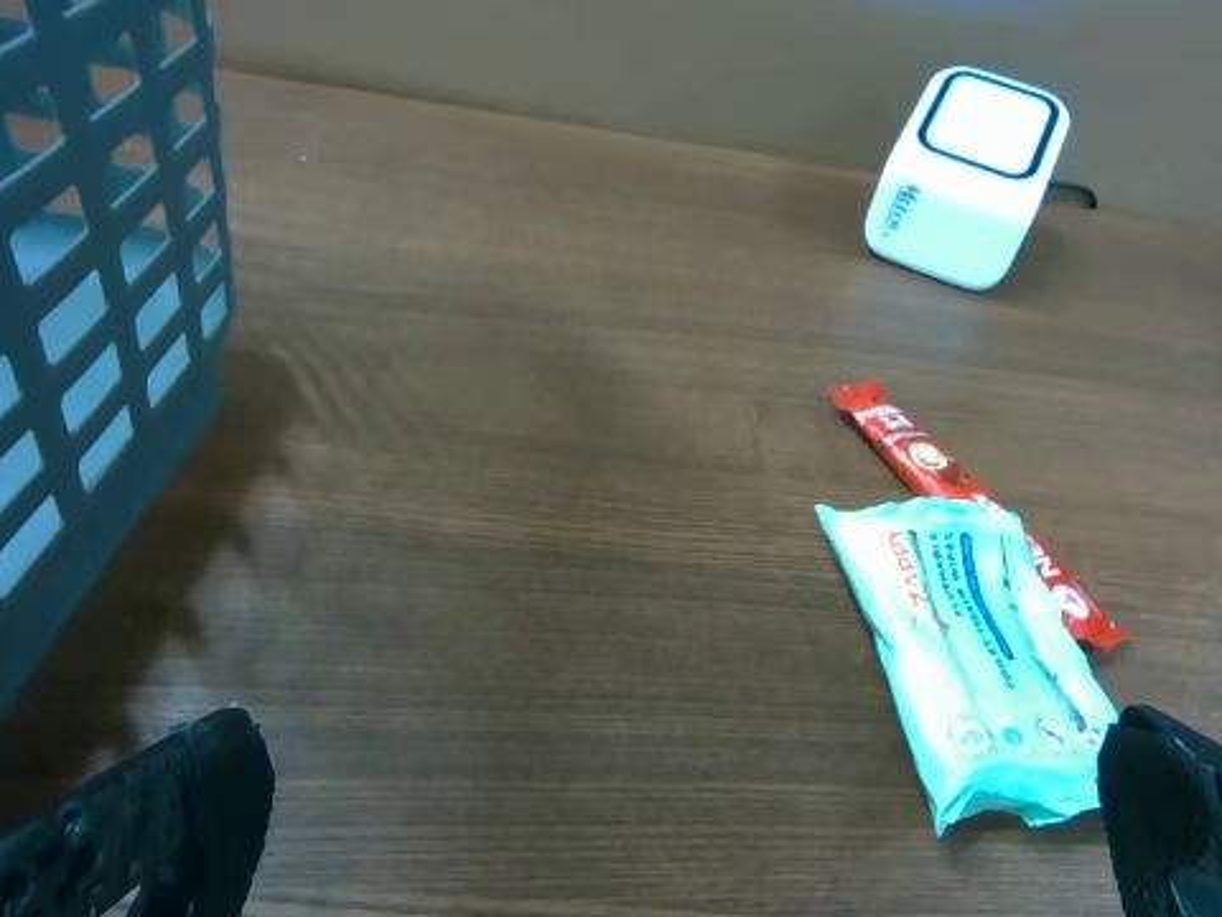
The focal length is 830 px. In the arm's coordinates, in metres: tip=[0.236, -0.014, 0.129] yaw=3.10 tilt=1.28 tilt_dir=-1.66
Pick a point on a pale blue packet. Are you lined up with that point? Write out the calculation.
Pale blue packet: pixel (1006, 711)
Where the gripper would land, going straight down: below the picture
Gap right in the picture ≈ 0.118 m
Gap up in the picture ≈ 0.087 m
Picture right, in the arm's axes = (cos(yaw), sin(yaw)) = (cos(3.10), sin(3.10)) = (-0.999, 0.042)
Picture up, in the arm's axes = (-sin(yaw), cos(yaw)) = (-0.042, -0.999)
Move = gap right × picture right + gap up × picture up = 0.118 × (-0.999, 0.042) + 0.087 × (-0.042, -0.999) = (-0.122, -0.082) m
New position = tip + move = (0.236, -0.014) + (-0.122, -0.082) = (0.114, -0.096) m
Distance to move = √((-0.122)² + (-0.082)²) = 0.147 m
Lined up (within 0.02 m)? 0.147 ≥ 0.02, so no
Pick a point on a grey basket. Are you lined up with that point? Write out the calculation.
Grey basket: pixel (57, 271)
Where the gripper would land, going straight down: below the picture
Gap right in the picture ≈ -0.146 m
Gap up in the picture ≈ 0.122 m
Picture right, in the arm's axes = (cos(yaw), sin(yaw)) = (cos(3.10), sin(3.10)) = (-0.999, 0.042)
Picture up, in the arm's axes = (-sin(yaw), cos(yaw)) = (-0.042, -0.999)
Move = gap right × picture right + gap up × picture up = -0.146 × (-0.999, 0.042) + 0.122 × (-0.042, -0.999) = (0.141, -0.128) m
New position = tip + move = (0.236, -0.014) + (0.141, -0.128) = (0.377, -0.142) m
Distance to move = √(0.141² + (-0.128)²) = 0.190 m
Lined up (within 0.02 m)? 0.190 ≥ 0.02, so no
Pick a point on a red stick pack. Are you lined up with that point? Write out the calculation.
Red stick pack: pixel (927, 469)
Where the gripper would land, going straight down: below the picture
Gap right in the picture ≈ 0.122 m
Gap up in the picture ≈ 0.209 m
Picture right, in the arm's axes = (cos(yaw), sin(yaw)) = (cos(3.10), sin(3.10)) = (-0.999, 0.042)
Picture up, in the arm's axes = (-sin(yaw), cos(yaw)) = (-0.042, -0.999)
Move = gap right × picture right + gap up × picture up = 0.122 × (-0.999, 0.042) + 0.209 × (-0.042, -0.999) = (-0.131, -0.204) m
New position = tip + move = (0.236, -0.014) + (-0.131, -0.204) = (0.105, -0.218) m
Distance to move = √((-0.131)² + (-0.204)²) = 0.242 m
Lined up (within 0.02 m)? 0.242 ≥ 0.02, so no
